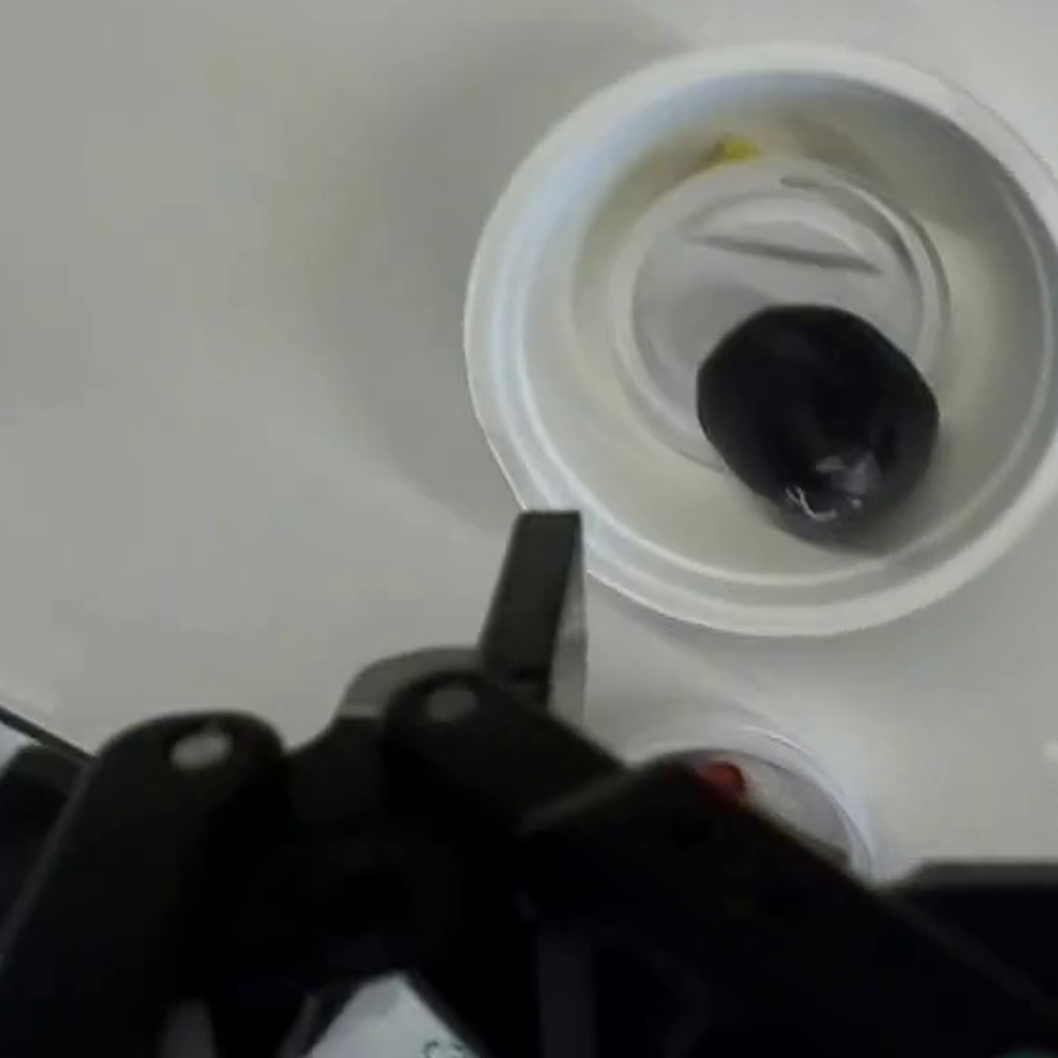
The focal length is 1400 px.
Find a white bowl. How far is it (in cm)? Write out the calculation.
Location: (513, 315)
Opposite edges: (716, 630), (846, 51)
Span in the image = sqrt((846 - 716)**2 + (630 - 51)**2) = 593 px
Actual span ~ 15.0 cm
Distance from the camera = focal length * actual span / span in the image = 1400 * 15.0 / 593 = 35.4 cm
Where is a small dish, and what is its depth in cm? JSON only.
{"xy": [834, 811], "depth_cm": 42.4}
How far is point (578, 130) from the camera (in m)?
0.324
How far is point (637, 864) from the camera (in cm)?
8.8
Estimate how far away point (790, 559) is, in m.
0.375
